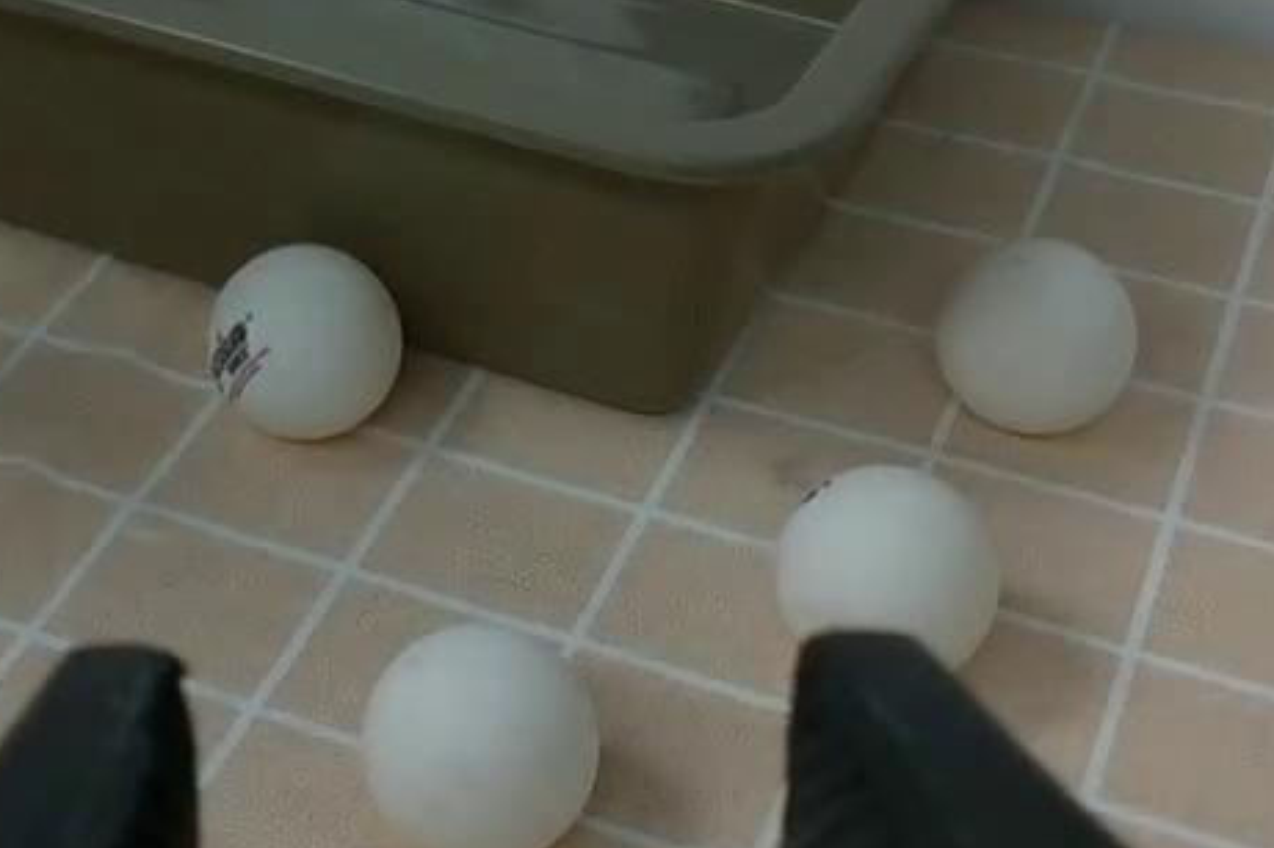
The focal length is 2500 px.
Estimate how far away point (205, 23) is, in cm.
49.1
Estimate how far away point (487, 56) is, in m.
0.65
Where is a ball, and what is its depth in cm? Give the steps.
Location: (485, 730)
Opposite edges: (394, 660), (564, 830)
Apparent size = √((564 − 394)² + (830 − 660)²) = 240 px
Real size ≈ 4.0 cm
Depth = focal length × real size ÷ apparent size = 2500 × 4.0 ÷ 240 = 41.7 cm
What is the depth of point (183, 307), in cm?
56.5
